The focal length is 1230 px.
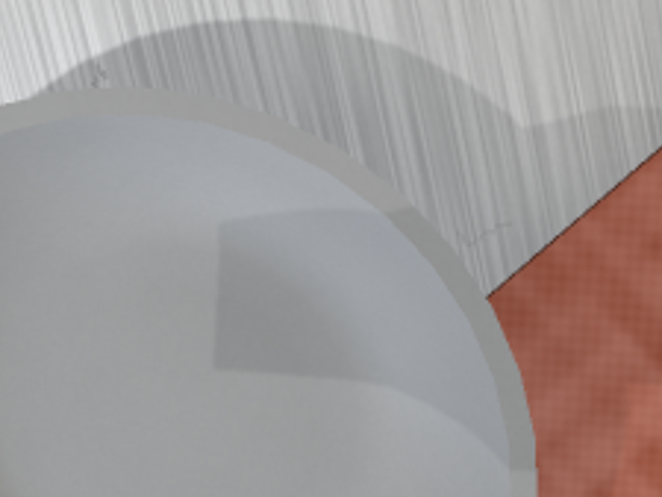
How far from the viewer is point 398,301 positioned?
0.147 m

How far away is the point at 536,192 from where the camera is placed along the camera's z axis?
0.500ft

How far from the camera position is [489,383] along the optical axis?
0.453 ft

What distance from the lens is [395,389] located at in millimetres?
154

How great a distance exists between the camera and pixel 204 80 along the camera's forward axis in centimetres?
15.4

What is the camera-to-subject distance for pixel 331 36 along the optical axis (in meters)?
0.151

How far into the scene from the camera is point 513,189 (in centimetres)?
15.3

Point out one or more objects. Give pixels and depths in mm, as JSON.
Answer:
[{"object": "bowl", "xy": [172, 413], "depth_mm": 160}]

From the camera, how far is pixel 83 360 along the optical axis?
160mm
